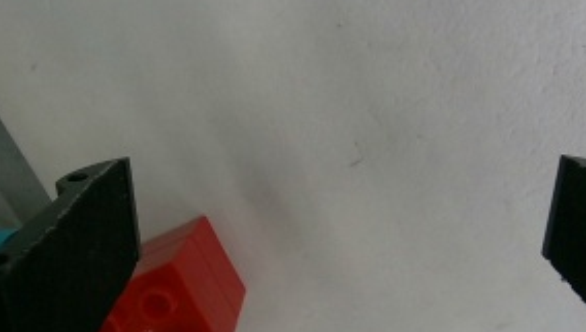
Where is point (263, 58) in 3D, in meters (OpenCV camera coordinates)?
(-0.010, -0.035, 0.144)

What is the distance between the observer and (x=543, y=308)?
16.3cm

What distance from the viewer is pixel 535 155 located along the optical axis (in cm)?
15.2

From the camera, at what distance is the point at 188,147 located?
149 millimetres

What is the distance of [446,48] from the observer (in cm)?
14.5

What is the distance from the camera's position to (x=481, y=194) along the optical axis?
0.506 feet

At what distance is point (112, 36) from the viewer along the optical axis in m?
0.141

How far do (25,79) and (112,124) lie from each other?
3.1 cm

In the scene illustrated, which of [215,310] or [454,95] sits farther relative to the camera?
[454,95]

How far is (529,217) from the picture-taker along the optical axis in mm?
156

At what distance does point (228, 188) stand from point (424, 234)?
69mm

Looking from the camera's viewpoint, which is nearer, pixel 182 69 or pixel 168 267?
pixel 168 267

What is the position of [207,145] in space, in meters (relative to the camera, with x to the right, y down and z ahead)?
(-0.028, -0.007, 0.149)

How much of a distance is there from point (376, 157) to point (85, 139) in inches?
3.81

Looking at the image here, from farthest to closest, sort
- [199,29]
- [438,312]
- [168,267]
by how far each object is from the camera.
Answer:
[438,312] > [199,29] > [168,267]

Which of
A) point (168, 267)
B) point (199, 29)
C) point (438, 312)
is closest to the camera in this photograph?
point (168, 267)

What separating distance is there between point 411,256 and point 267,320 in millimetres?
56

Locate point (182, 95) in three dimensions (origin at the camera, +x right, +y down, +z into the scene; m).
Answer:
(-0.036, -0.023, 0.146)

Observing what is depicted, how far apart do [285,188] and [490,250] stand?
0.075 metres

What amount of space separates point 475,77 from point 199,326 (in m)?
0.114

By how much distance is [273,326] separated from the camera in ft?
0.529

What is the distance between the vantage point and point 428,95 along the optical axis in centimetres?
14.7
